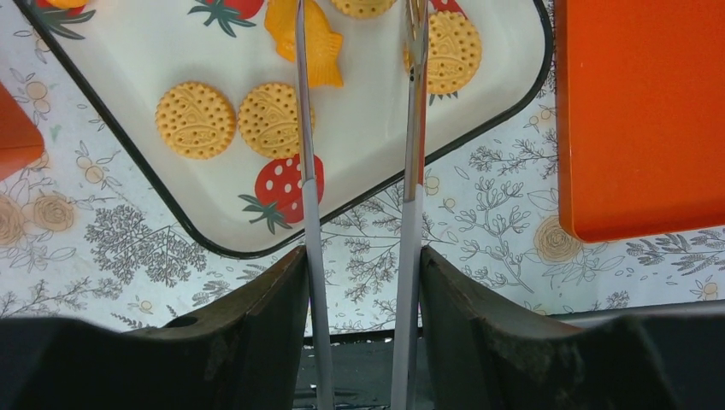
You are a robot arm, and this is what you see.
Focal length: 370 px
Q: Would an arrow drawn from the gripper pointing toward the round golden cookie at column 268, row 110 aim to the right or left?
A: left
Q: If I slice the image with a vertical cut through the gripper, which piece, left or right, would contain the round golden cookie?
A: left
